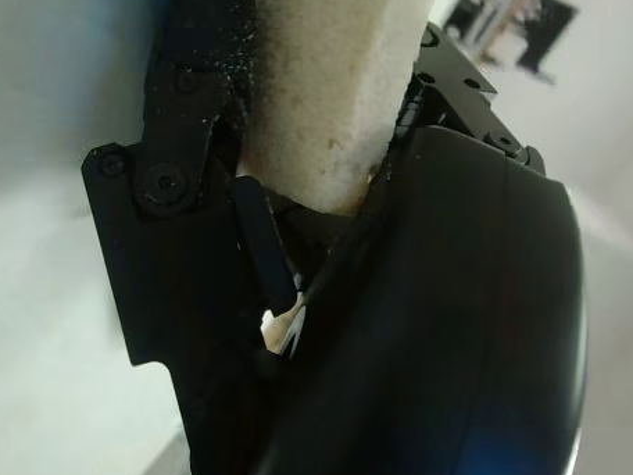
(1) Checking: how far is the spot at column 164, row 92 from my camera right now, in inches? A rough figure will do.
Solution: about 3 in
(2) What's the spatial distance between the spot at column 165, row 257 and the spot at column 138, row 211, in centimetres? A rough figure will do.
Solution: about 1 cm
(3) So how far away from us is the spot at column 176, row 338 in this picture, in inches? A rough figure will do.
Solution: about 3 in
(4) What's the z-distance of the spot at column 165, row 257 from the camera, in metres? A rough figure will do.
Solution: about 0.07 m
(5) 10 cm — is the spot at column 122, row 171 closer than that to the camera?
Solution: yes
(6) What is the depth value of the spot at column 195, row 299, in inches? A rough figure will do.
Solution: about 3 in
